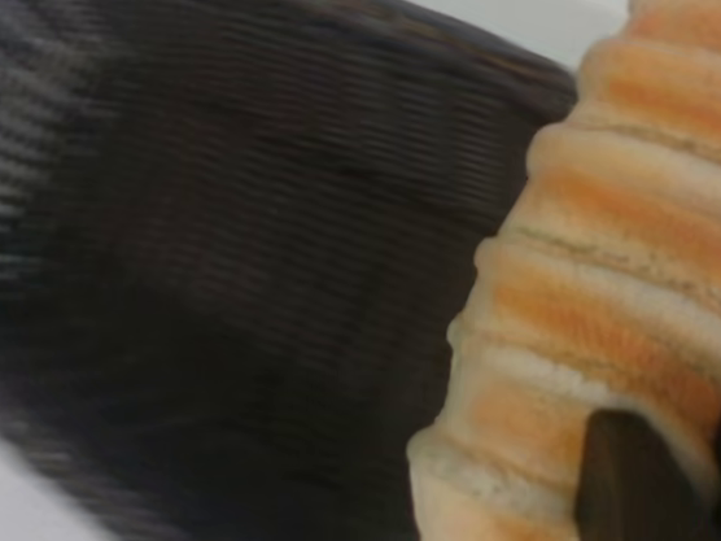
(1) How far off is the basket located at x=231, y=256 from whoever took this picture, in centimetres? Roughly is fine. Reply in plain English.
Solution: The camera depth at the basket located at x=231, y=256 is 36 cm.
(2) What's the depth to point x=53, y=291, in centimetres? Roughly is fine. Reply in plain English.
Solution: From the viewpoint of this photo, point x=53, y=291 is 37 cm away.
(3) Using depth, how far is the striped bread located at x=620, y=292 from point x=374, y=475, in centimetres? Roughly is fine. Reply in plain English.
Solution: The estimated distance from point x=374, y=475 to the striped bread located at x=620, y=292 is 22 cm.
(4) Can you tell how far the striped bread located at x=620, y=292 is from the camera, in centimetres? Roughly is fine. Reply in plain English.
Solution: The estimated depth of the striped bread located at x=620, y=292 from the camera is 12 cm.
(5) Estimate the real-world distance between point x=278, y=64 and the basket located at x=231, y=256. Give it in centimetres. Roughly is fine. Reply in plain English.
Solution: The distance from point x=278, y=64 to the basket located at x=231, y=256 is 9 cm.
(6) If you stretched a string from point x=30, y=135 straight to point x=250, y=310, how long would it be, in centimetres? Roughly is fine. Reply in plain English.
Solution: The real-world distance between point x=30, y=135 and point x=250, y=310 is approximately 14 cm.
